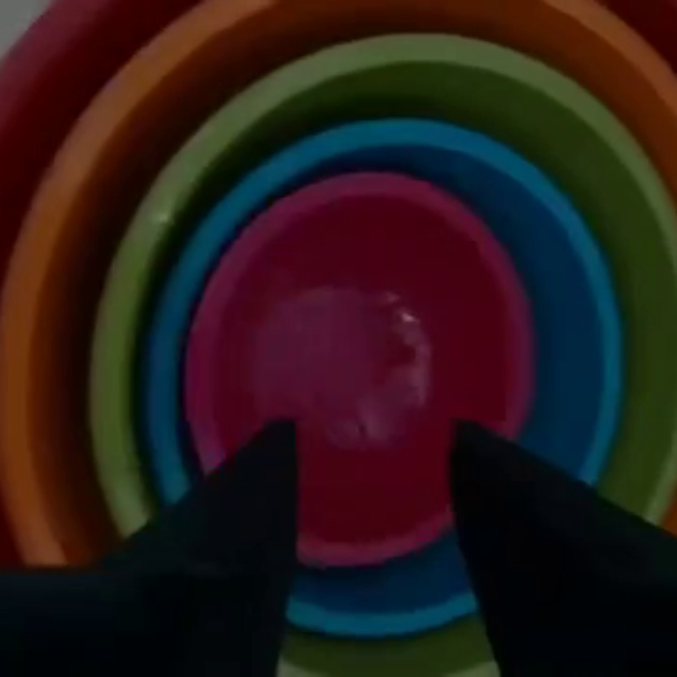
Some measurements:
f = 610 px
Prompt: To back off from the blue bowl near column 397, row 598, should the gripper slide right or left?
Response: left

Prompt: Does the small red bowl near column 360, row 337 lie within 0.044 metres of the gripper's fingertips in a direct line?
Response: no

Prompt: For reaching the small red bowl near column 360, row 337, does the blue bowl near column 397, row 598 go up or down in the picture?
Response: up

